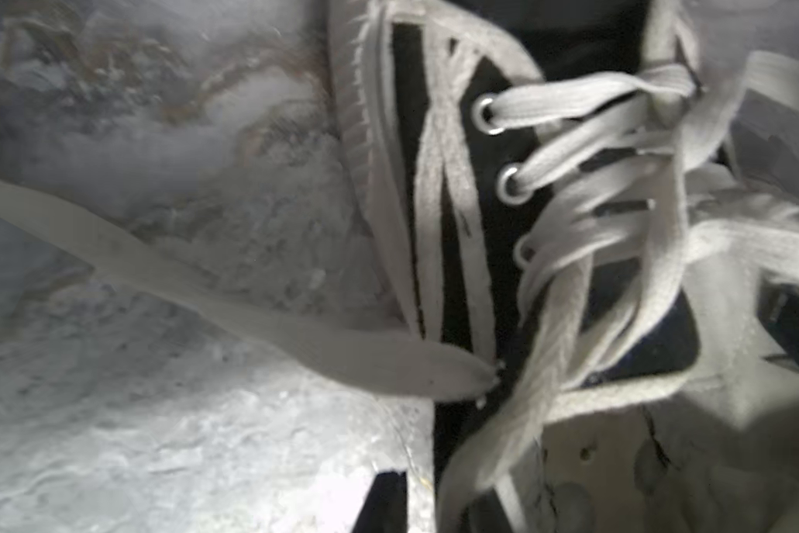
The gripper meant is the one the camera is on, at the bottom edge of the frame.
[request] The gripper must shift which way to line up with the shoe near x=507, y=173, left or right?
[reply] Right
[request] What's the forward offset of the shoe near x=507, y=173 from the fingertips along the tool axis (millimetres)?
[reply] 58 mm
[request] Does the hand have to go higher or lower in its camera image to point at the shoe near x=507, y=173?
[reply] Up
